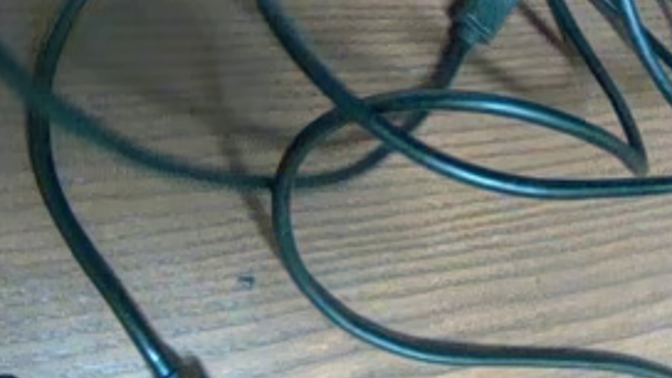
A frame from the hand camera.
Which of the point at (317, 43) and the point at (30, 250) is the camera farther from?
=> point at (317, 43)
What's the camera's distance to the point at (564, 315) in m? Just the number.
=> 0.262
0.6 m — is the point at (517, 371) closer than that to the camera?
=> yes
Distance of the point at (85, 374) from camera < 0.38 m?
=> yes
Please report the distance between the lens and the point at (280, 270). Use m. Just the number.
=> 0.225
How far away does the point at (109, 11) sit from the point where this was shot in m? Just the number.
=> 0.214
